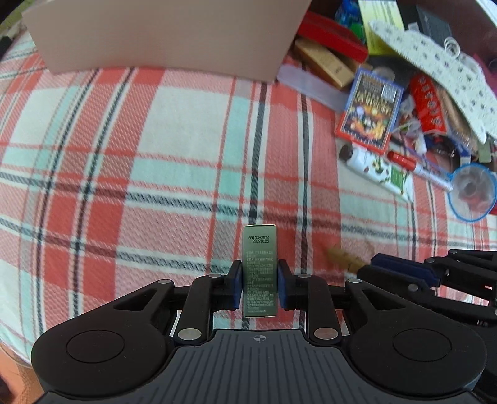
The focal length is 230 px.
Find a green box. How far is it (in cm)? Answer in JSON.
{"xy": [260, 267], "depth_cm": 14.0}
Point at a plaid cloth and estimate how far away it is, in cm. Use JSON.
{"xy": [155, 162], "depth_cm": 21.1}
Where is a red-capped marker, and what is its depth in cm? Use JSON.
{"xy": [416, 165], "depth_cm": 27.7}
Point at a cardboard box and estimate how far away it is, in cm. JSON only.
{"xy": [161, 34], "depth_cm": 20.3}
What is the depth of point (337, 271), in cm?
22.8
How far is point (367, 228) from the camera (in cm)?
24.9
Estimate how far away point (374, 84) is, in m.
0.248
